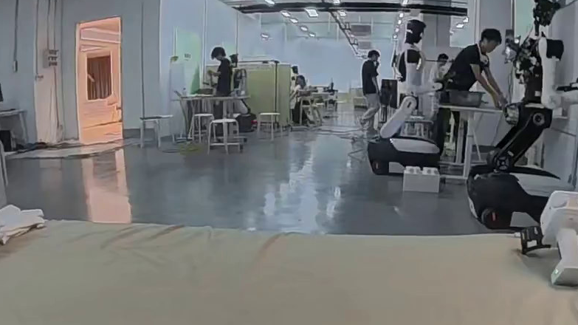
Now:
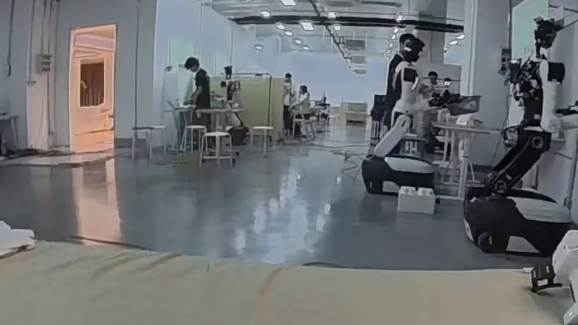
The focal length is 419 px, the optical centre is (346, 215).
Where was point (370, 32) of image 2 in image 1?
[375, 17]
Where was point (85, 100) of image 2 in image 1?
[92, 93]
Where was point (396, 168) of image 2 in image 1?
[401, 148]
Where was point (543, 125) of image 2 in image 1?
[544, 101]
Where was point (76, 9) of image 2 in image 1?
[80, 4]
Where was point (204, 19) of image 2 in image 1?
[208, 9]
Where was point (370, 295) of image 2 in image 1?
[363, 257]
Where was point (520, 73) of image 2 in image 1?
[519, 51]
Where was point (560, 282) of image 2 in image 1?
[548, 243]
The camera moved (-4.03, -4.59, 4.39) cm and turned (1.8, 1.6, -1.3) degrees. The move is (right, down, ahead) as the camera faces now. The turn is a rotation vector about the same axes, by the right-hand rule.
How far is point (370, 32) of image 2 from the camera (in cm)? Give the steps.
In image 1: (375, 17)
Lens distortion: too large to triangulate
Estimated depth ≈ 646.6 cm
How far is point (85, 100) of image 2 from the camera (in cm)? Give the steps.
In image 1: (92, 93)
Lens distortion: too large to triangulate
Estimated depth ≈ 642.0 cm
